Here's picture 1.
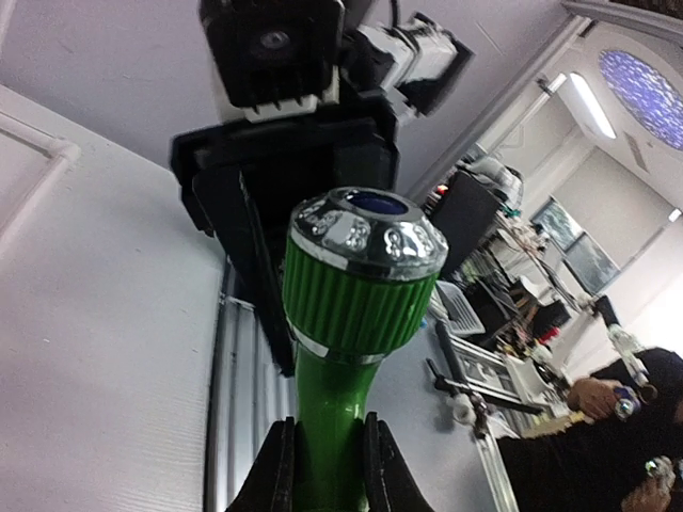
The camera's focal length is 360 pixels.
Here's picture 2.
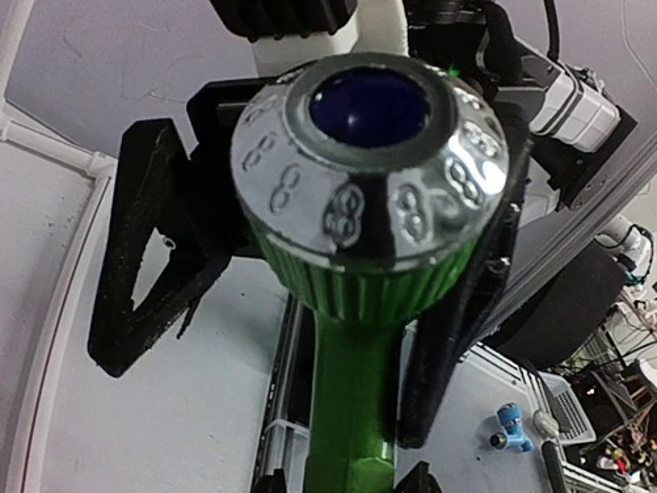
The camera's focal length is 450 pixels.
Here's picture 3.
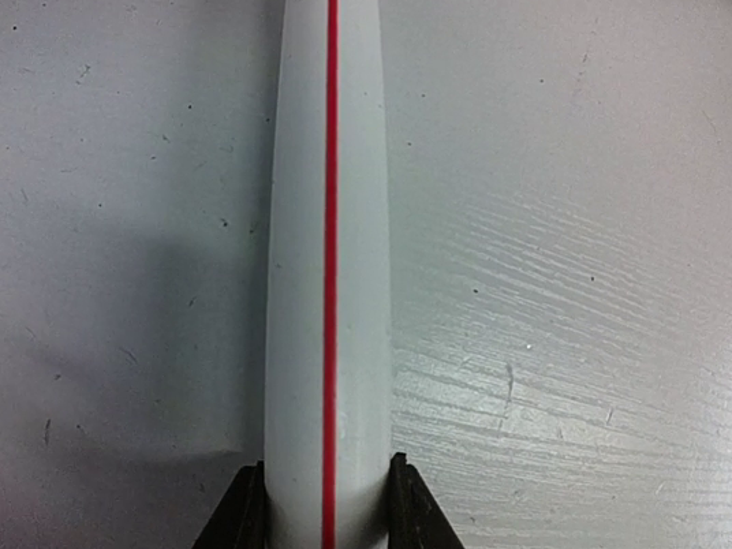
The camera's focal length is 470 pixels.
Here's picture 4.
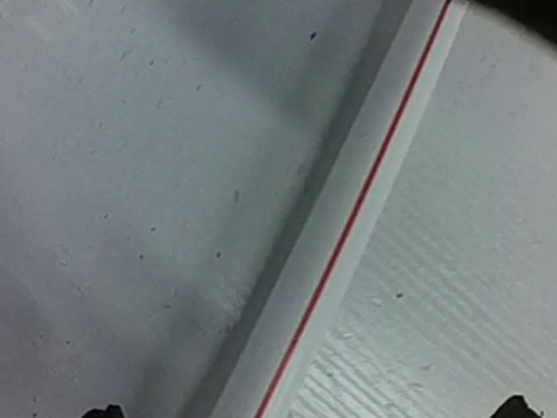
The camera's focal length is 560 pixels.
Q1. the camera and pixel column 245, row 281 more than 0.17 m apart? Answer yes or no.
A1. Yes.

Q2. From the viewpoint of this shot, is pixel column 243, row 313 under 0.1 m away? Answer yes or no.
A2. No.

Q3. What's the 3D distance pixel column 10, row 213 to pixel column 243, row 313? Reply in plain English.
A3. That's roughly 0.10 m.

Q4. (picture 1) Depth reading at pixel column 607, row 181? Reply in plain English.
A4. It's about 4.01 m away.

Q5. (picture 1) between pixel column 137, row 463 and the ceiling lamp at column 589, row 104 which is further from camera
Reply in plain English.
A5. It would be the ceiling lamp at column 589, row 104.

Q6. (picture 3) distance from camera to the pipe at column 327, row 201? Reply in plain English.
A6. Looks like 0.10 m.

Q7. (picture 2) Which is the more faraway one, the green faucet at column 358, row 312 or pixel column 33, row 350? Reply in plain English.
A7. Pixel column 33, row 350.

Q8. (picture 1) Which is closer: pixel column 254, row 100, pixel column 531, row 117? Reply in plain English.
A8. The nearer one is pixel column 254, row 100.

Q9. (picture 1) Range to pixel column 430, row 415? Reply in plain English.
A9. About 0.59 m from the camera.

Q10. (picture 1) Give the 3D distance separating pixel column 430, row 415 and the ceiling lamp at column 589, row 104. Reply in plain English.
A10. Approximately 4.58 m.

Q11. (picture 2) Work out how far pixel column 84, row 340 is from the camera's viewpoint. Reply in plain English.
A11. Roughly 0.37 m.

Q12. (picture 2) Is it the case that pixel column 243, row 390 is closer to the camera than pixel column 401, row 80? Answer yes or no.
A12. No.

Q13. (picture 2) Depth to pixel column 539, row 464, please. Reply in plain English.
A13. The depth is 0.63 m.

